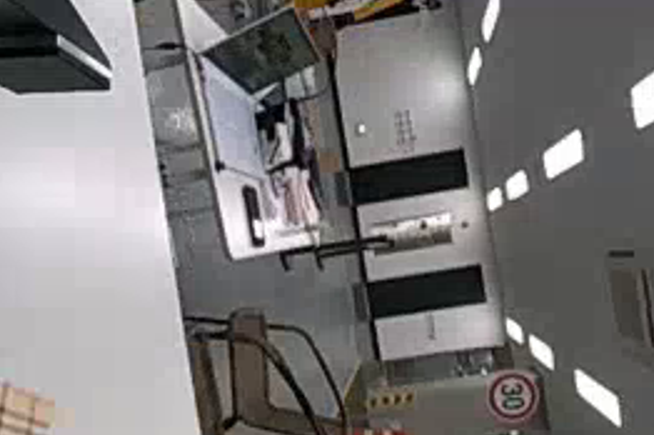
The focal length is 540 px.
Q: Do you think the round red-rimmed sign is narrow enough for the gripper fingers if they open to 0.7 m? Write 1 for yes and 0 for no.
A: 1
Q: Which way does the round red-rimmed sign need to move, left or right, to be horizontally centred in the photo?
A: left
